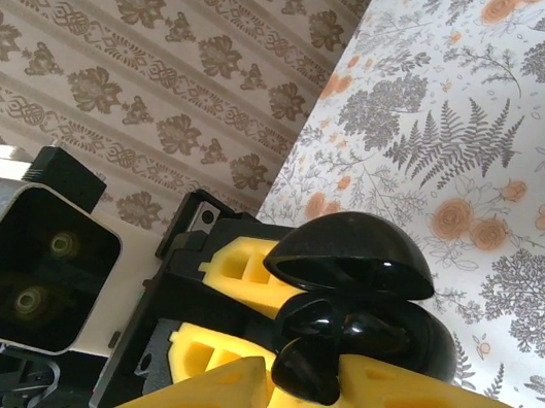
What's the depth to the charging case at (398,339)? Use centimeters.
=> Roughly 9.0 cm
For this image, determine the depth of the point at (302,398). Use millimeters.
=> Roughly 86 mm
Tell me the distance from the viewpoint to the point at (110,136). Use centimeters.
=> Roughly 63.4 cm
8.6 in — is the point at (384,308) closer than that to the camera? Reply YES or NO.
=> YES
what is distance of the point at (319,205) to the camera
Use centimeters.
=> Roughly 53.3 cm
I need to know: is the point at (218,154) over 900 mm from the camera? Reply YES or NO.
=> NO
